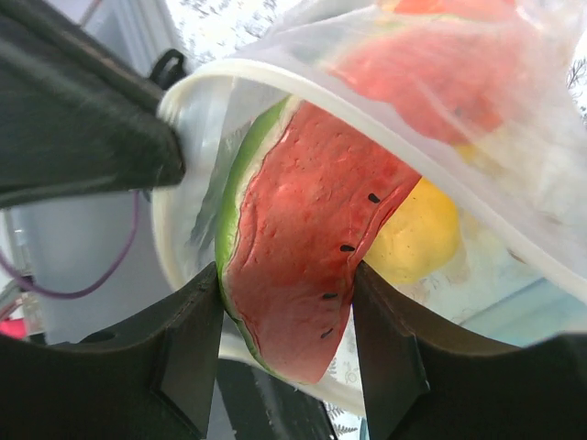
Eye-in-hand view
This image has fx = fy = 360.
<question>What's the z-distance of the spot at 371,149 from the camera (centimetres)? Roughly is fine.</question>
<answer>about 11 centimeters</answer>
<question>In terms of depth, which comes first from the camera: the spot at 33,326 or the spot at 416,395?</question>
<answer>the spot at 416,395</answer>
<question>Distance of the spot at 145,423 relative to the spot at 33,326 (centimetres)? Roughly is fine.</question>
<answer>about 74 centimeters</answer>
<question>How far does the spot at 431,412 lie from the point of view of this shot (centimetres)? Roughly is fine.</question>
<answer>about 6 centimeters</answer>
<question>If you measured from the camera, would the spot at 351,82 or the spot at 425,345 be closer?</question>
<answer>the spot at 425,345</answer>
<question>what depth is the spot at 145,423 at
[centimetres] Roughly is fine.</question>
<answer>about 7 centimeters</answer>
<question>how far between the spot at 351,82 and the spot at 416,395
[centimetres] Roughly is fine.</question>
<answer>about 8 centimeters</answer>
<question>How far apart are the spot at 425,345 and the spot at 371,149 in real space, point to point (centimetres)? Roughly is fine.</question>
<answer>about 6 centimeters</answer>
